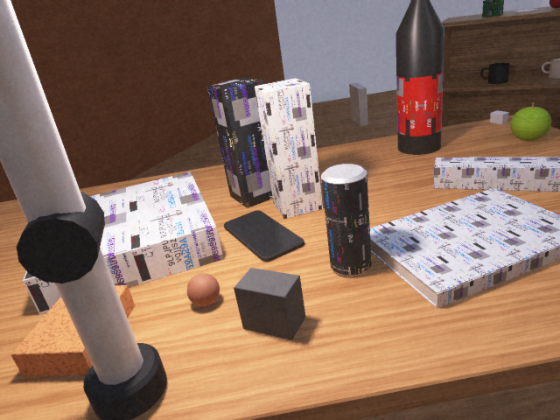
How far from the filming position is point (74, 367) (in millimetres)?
437

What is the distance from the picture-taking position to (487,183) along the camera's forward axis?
68.1cm

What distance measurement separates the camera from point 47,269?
12.25 inches

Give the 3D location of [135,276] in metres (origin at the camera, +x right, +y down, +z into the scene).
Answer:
(-0.197, 0.091, 0.574)

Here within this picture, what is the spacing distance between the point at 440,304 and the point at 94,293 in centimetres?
34.7

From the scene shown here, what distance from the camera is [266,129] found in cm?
65.5

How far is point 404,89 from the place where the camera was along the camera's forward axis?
0.82 metres

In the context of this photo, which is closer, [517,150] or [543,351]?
[543,351]

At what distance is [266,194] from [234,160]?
8.7 centimetres

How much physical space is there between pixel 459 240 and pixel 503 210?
4.04 inches

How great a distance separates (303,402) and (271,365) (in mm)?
55

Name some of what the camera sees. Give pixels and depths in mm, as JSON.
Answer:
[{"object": "ball", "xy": [203, 290], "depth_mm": 496}, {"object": "book", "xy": [468, 244], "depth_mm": 521}, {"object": "box", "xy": [498, 173], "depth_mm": 669}, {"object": "phone", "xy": [263, 235], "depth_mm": 638}]

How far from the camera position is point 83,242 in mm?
310

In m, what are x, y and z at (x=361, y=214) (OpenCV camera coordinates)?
(0.095, 0.006, 0.492)

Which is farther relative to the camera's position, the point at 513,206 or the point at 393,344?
the point at 513,206

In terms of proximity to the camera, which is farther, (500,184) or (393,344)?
(500,184)

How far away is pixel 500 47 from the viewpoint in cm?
217.0

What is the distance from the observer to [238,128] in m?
0.69
